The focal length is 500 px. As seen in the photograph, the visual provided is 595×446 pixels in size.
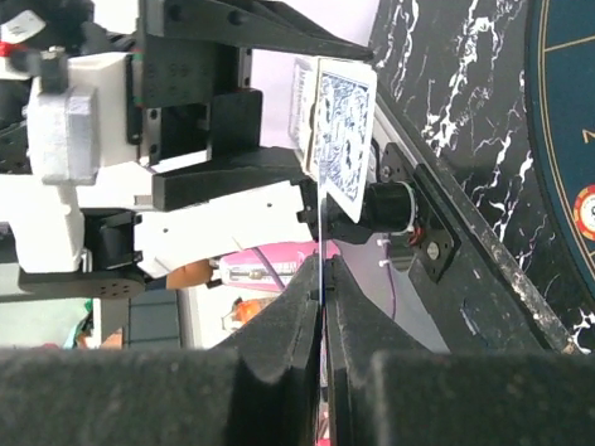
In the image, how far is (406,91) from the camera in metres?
0.619

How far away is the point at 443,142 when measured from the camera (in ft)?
1.788

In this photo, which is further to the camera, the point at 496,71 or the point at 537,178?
the point at 496,71

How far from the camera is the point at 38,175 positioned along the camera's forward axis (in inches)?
9.21

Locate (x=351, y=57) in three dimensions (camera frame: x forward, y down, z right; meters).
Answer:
(0.277, -0.095, 0.031)

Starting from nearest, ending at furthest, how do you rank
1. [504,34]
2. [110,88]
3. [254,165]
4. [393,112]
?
[110,88], [254,165], [504,34], [393,112]

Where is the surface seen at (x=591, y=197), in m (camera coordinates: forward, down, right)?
(0.340, -0.018, 0.211)

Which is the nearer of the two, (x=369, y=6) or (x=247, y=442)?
(x=247, y=442)

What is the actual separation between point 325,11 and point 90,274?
0.495 metres

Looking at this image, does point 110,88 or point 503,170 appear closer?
point 110,88

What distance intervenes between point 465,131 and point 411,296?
23.1cm

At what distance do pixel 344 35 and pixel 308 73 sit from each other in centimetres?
51.9

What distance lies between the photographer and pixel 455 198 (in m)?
0.528

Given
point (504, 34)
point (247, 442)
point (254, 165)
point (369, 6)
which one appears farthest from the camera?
point (369, 6)

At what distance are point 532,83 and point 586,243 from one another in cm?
14.2

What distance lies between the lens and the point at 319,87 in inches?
10.63

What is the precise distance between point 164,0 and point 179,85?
48 mm

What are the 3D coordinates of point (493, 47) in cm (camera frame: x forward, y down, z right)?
(45.3, -16.8, 18.8)

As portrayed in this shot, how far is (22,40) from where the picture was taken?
28.4 cm

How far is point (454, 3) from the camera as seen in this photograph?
0.510 m

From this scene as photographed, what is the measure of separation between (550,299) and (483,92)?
0.678ft

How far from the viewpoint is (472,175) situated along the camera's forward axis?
497mm

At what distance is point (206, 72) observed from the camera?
28.3 centimetres
